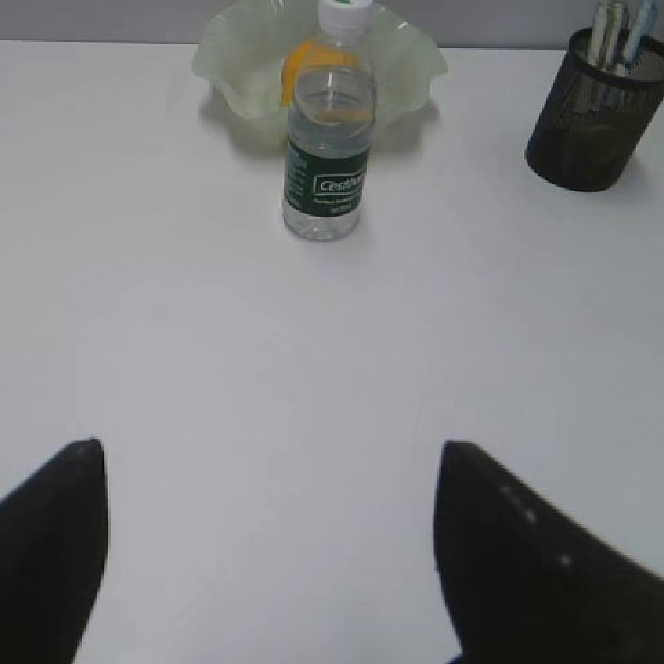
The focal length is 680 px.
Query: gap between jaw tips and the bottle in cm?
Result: 35.6
